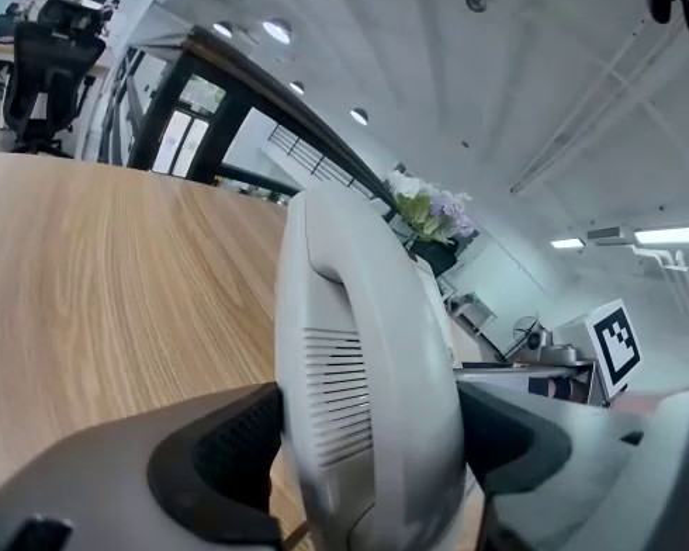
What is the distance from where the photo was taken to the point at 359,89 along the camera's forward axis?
17.546 feet

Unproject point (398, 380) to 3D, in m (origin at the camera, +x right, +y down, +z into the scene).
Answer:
(0.016, 0.032, 0.059)

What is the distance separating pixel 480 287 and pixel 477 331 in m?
1.174

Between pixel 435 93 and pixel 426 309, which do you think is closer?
pixel 426 309

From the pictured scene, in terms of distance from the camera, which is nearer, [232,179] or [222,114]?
[222,114]

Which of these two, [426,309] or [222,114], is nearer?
[426,309]

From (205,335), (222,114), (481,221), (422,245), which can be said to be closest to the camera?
(205,335)

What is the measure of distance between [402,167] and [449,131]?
155.2 centimetres

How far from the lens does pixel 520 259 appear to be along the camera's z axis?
4.239m

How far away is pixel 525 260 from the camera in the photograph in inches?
164.92

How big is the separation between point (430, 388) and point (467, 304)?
5814 millimetres

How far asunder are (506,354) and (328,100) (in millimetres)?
9189

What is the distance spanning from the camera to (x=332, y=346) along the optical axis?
0.077 metres

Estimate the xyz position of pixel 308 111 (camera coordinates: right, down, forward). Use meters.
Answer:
(-0.106, -0.438, 0.496)

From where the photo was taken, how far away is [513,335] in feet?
14.137

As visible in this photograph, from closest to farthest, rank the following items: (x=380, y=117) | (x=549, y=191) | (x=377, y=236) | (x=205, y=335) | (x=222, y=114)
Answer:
(x=377, y=236) → (x=205, y=335) → (x=222, y=114) → (x=549, y=191) → (x=380, y=117)

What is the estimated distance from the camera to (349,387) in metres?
0.074

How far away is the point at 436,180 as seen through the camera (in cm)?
503.3

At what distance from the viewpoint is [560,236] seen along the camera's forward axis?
11.726 ft

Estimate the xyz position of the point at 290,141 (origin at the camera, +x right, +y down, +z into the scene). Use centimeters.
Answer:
(-187.9, -445.6, 645.2)

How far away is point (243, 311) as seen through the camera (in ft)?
0.775

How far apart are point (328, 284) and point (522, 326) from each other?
612.9 cm

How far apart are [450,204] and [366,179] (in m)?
0.638
